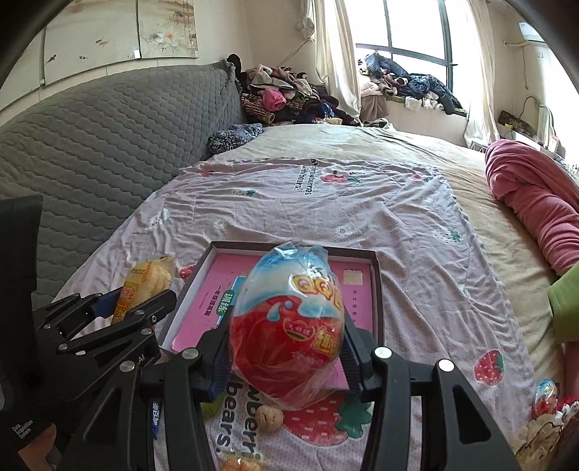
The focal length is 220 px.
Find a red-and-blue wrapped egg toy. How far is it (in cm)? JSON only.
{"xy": [289, 326], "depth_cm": 7.0}
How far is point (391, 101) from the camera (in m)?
1.84
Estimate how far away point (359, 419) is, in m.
0.20
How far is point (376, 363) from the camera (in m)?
0.07
